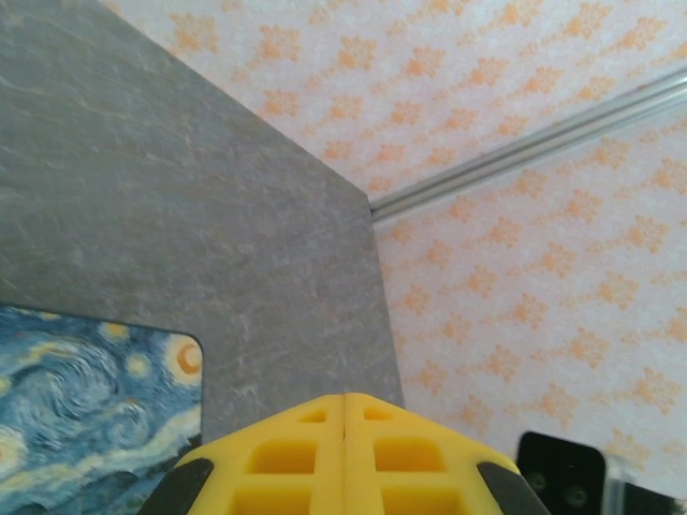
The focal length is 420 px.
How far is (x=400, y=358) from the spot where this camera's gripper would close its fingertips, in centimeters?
70.5

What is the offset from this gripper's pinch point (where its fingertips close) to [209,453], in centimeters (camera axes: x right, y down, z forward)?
(-2.1, -0.4, -2.8)

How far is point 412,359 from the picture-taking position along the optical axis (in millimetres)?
761

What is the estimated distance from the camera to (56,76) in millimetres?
347

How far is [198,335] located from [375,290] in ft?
1.292

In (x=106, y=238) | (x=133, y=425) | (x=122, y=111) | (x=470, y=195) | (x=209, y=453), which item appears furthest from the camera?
(x=470, y=195)

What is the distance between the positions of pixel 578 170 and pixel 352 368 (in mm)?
488

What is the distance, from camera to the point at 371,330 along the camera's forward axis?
26.50 inches

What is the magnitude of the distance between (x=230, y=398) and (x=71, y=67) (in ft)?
1.071

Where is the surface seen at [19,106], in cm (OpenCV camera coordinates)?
(-24.0, -11.4, 31.5)

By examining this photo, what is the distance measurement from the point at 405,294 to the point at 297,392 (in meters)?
0.378

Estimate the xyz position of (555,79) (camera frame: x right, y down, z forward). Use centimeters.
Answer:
(31.4, -25.8, 60.5)

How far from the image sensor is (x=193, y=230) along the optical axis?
1.386 feet

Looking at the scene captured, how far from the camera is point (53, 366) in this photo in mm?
212

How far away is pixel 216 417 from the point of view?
0.376 m

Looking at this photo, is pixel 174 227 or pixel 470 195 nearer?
pixel 174 227

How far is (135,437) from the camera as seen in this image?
23.6 cm

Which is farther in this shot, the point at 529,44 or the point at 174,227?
the point at 529,44

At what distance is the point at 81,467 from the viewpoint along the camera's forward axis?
0.209m

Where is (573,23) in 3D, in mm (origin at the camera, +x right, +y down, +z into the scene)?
(292, -292, 519)

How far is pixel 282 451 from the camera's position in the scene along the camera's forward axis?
72 millimetres

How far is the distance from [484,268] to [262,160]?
0.421 metres

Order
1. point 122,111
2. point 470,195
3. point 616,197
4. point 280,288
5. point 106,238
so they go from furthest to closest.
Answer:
point 470,195 → point 616,197 → point 280,288 → point 122,111 → point 106,238

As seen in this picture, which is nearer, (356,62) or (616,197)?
(356,62)

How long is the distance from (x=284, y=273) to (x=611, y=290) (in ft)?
1.574

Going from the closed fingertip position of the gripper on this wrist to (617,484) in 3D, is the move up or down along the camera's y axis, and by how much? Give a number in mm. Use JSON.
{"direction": "down", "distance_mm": 55}

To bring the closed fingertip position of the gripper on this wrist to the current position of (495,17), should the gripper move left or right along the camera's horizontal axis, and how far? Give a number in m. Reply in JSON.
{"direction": "right", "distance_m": 0.186}
